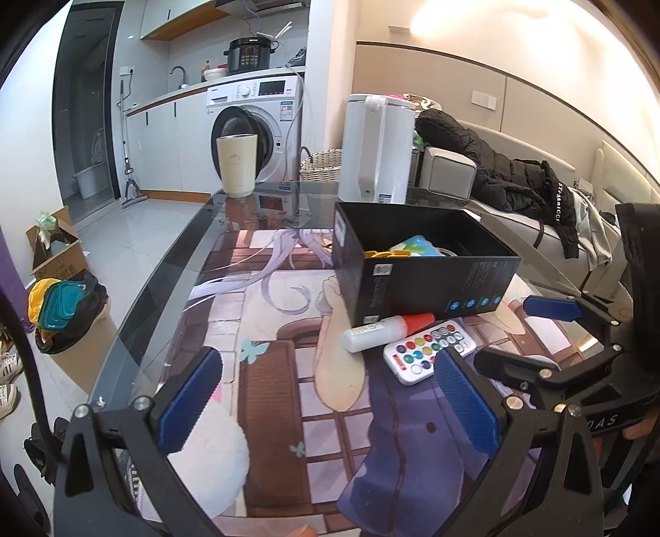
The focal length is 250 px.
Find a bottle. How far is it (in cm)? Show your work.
Pixel: (392, 329)
Endpoints: (384, 318), (391, 342)
Apparent size = √((391 − 384)² + (342 − 318)²) = 25 px
Physical size ≈ 2.0 cm
Distance from the camera = focal length × physical size ÷ apparent size = 250 × 2.0 ÷ 25 = 20.0 cm
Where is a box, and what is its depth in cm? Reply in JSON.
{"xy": [470, 282], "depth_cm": 20.7}
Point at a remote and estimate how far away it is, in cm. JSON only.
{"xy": [411, 357], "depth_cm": 18.7}
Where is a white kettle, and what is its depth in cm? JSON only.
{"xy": [379, 127], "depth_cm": 34.2}
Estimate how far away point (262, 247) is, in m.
0.321
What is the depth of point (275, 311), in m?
0.230
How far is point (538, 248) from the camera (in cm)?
85.2
